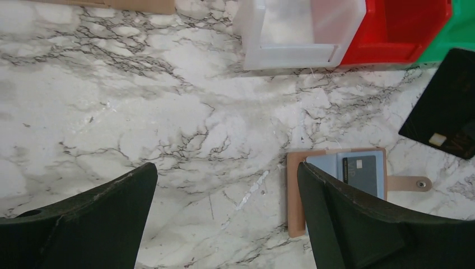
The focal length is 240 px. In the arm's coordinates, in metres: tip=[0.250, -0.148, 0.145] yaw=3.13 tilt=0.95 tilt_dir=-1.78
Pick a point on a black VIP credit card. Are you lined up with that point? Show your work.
Black VIP credit card: at (360, 177)
Spot straight below the gripper: (201, 159)
Gap right in the image ≈ 0.209 m
Gap up in the image ≈ -0.027 m
Image right, in the arm's axes = (cos(yaw), sin(yaw)) = (cos(3.13), sin(3.13)) = (-1.000, 0.012)
Image up, in the arm's axes = (-sin(yaw), cos(yaw)) = (-0.012, -1.000)
Move = gap right · image right + gap up · image up = 0.209 · (-1.000, 0.012) + (-0.027) · (-0.012, -1.000) = (-0.209, 0.030) m
Goal = tip + move = (0.250, -0.148) + (-0.209, 0.030) = (0.041, -0.118) m
Distance to move = √((-0.209)² + 0.030²) = 0.211 m
Lined up (within 0.02 m)? 0.211 ≥ 0.02, so no
